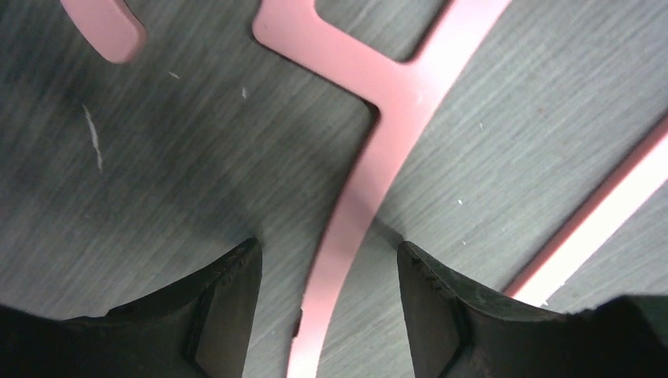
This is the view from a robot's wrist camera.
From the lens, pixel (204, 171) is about 5.3 inches away.
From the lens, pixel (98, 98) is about 4.8 inches away.
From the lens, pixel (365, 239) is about 6.0 inches away.
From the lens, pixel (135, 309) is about 2.9 inches away.
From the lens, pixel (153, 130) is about 5.0 inches away.
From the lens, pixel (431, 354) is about 3.8 inches away.
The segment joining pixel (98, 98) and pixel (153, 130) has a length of 0.8 inches.
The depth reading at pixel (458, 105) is 5.0 inches.
